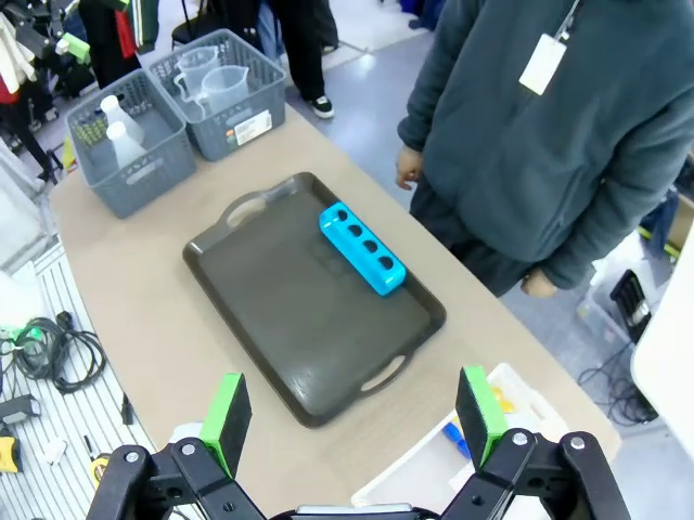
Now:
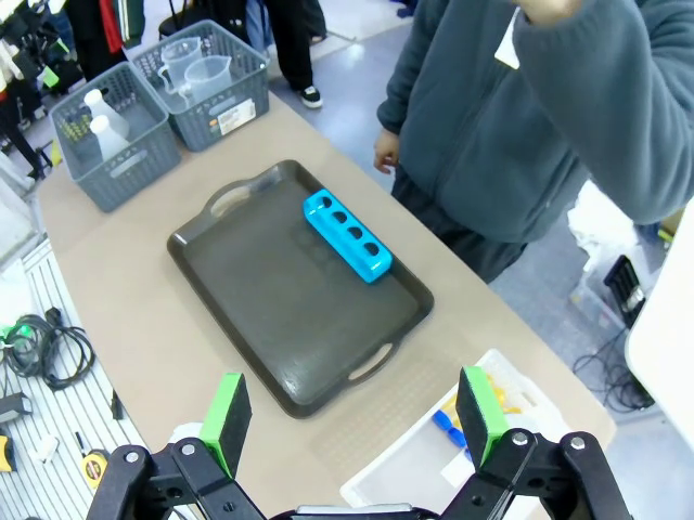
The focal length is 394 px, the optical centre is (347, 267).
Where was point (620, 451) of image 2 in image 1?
[624, 464]
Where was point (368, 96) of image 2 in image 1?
[380, 108]
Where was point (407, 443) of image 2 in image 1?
[417, 454]
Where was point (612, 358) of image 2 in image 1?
[616, 371]
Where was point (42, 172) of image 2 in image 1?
[53, 175]
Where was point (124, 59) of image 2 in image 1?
[138, 65]
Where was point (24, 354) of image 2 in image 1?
[33, 357]
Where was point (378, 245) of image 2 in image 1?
[393, 259]
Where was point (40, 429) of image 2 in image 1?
[48, 431]
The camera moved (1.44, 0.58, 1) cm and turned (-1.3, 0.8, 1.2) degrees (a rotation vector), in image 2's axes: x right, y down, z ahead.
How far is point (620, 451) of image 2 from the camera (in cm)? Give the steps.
In image 1: (624, 464)
Lens distortion: too large to triangulate
Estimated depth ≈ 132.2 cm
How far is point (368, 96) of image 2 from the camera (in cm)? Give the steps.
In image 1: (380, 108)
Lens distortion: too large to triangulate
Estimated depth ≈ 212.7 cm
